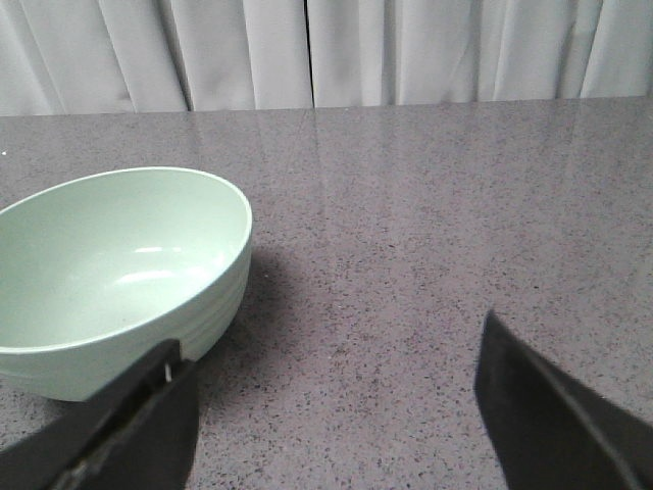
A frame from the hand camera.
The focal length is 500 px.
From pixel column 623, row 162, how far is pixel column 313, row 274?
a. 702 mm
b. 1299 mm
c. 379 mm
c. 379 mm
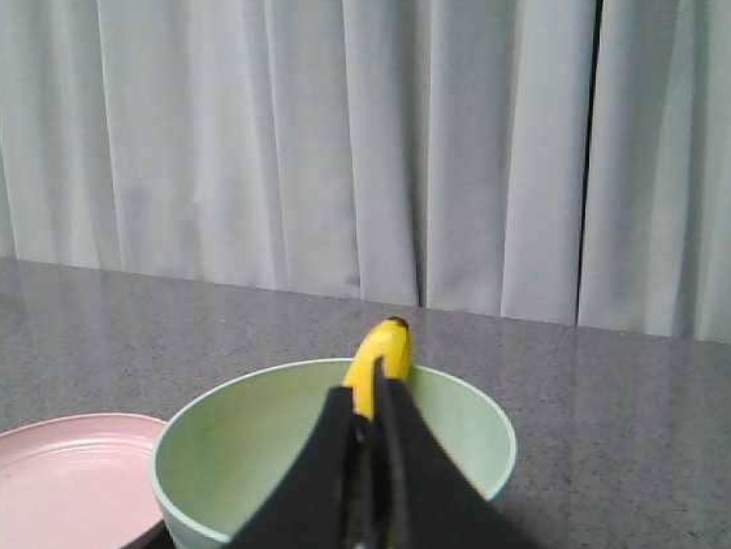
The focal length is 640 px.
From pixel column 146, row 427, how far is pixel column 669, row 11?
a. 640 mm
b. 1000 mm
a. 640 mm
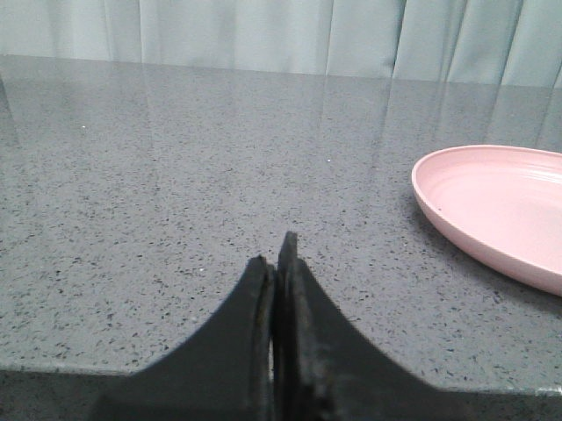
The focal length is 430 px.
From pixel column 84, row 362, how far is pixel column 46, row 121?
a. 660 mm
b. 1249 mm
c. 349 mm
c. 349 mm
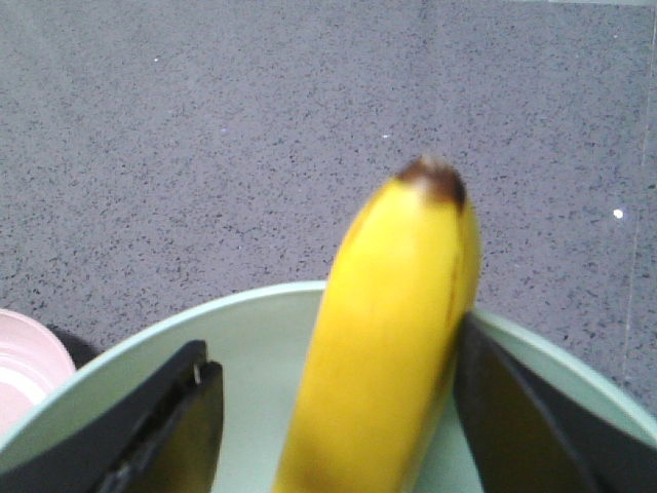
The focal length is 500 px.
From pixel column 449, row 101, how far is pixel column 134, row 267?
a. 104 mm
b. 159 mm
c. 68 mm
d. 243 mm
d. 243 mm
